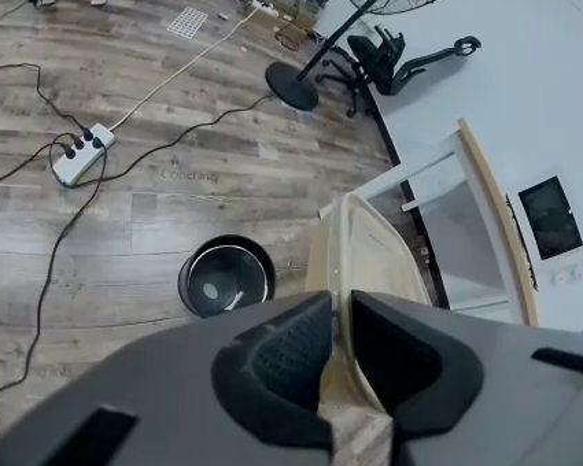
[request] depth of the black office chair
[reply] 1160 mm
